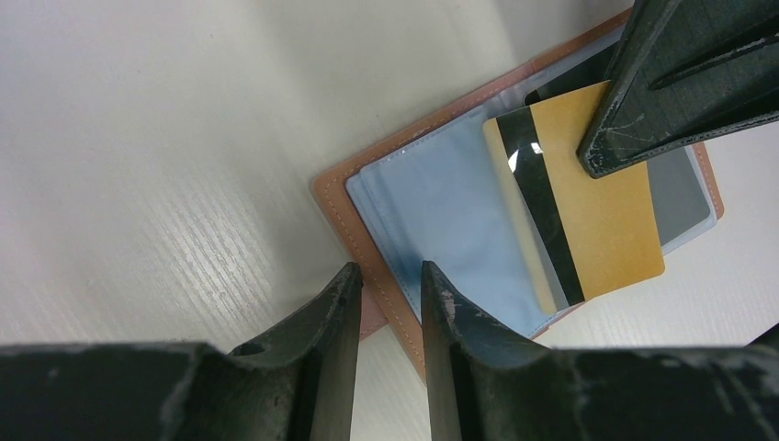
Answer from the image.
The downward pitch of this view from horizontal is 77 degrees.
